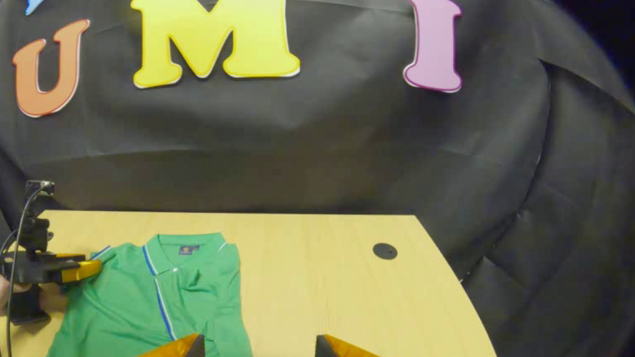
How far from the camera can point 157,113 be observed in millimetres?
479

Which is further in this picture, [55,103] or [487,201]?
[487,201]

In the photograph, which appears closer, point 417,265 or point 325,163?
point 417,265

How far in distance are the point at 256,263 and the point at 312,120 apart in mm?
333

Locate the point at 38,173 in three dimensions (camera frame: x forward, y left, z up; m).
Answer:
(0.441, 0.761, 0.068)

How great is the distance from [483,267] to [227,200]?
82.9 centimetres

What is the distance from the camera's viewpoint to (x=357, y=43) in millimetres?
478

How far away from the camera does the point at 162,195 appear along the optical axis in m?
0.559

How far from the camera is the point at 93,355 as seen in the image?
18.1 cm

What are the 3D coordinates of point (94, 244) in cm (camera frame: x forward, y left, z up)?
(40.6, 47.0, -14.3)

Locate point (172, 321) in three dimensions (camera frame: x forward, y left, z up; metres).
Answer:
(0.279, 0.194, -0.222)

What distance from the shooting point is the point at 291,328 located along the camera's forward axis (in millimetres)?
318

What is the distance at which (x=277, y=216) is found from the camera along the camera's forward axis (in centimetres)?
60.2

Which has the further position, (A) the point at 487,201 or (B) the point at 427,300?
(A) the point at 487,201

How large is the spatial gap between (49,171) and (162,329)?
61.5cm

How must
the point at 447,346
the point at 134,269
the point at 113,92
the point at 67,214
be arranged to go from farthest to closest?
the point at 67,214
the point at 113,92
the point at 134,269
the point at 447,346

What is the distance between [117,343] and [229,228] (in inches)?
13.84

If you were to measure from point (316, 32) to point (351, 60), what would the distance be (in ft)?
0.303

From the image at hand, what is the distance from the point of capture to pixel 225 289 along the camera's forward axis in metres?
0.363

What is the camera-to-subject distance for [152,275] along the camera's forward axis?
361mm

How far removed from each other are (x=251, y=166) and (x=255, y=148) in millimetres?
46

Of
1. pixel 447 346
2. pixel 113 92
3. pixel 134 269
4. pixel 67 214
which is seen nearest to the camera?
pixel 447 346

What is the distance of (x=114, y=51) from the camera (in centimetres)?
40.2
